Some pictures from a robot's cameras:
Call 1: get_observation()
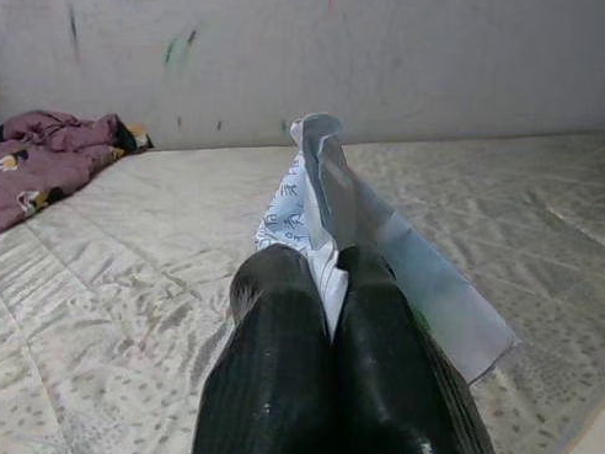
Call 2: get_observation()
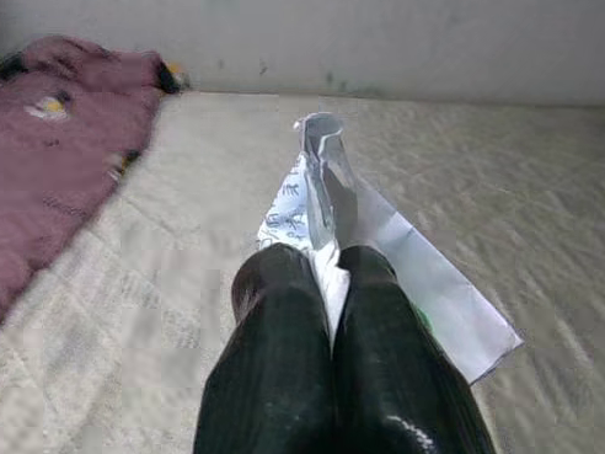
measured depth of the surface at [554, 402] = 0.550 metres
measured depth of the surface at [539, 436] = 0.511 metres
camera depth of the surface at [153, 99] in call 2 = 1.208 metres
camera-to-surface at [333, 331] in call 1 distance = 0.071 metres
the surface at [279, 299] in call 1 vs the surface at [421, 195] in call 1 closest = the surface at [279, 299] in call 1
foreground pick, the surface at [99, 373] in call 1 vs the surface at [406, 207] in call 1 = the surface at [99, 373] in call 1
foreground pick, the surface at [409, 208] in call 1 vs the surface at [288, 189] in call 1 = the surface at [288, 189] in call 1
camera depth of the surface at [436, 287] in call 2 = 0.119 metres
